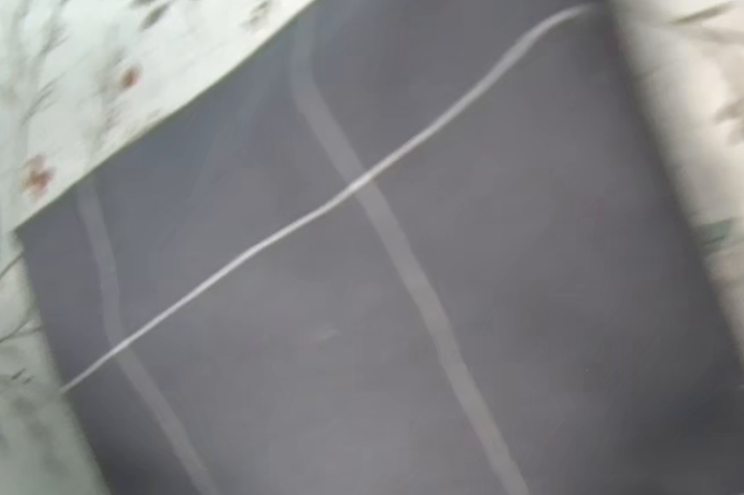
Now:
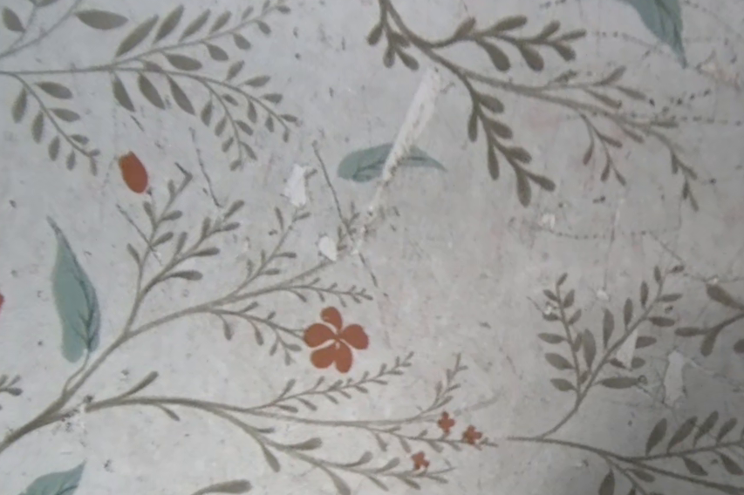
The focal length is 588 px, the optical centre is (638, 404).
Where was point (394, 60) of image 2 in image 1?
[743, 136]
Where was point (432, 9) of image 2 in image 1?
out of view
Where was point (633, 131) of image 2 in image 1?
out of view
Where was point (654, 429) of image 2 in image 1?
out of view
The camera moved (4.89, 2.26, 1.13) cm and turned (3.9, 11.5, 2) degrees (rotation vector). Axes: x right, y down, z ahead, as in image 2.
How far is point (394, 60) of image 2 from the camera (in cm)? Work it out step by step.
Same point in image 1: (743, 136)
Lens distortion: small, but non-square pixels can throw off triangulation
Estimated depth ≈ 13.2 cm
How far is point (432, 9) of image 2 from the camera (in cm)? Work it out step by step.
Same point in image 1: out of view, so can't triangulate
Estimated depth ≈ 13.0 cm
